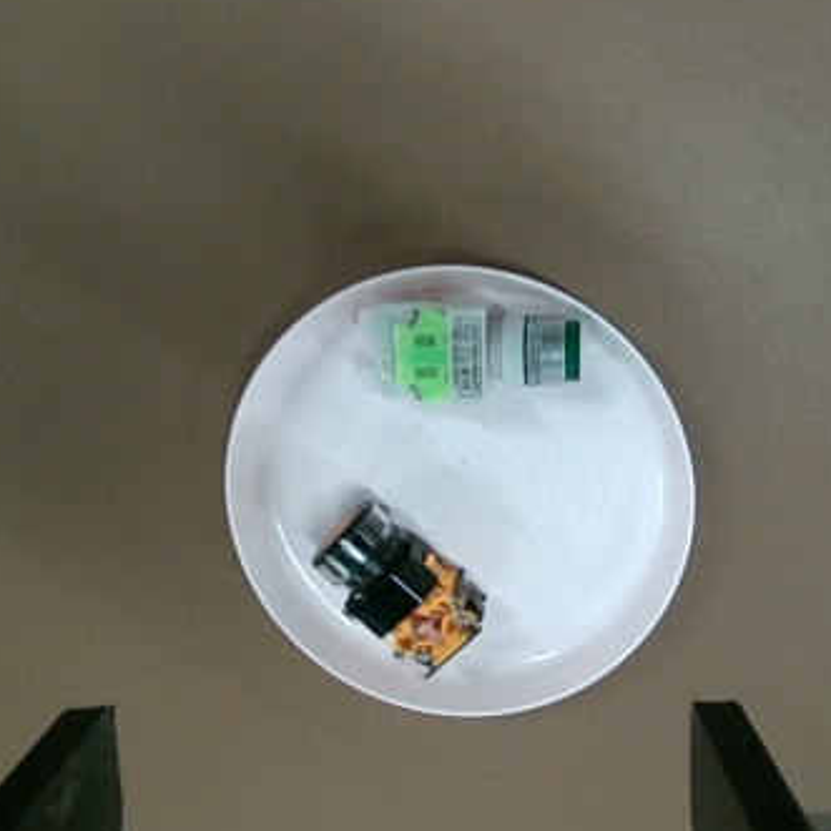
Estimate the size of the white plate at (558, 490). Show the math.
Actual size ~ 18.7 cm
Edges: (227, 490), (694, 490)
Apparent size = 694 - 227 = 467 px
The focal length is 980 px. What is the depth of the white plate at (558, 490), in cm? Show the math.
Distance from the camera = focal length * actual size / apparent size = 980 * 18.7 / 467 = 39.2 cm
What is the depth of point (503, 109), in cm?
36.6
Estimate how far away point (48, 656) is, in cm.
43.6
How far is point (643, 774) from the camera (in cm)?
41.2
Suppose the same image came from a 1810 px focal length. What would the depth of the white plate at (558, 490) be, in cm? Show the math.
Distance from the camera = focal length * actual size / apparent size = 1810 * 18.7 / 467 = 72.5 cm
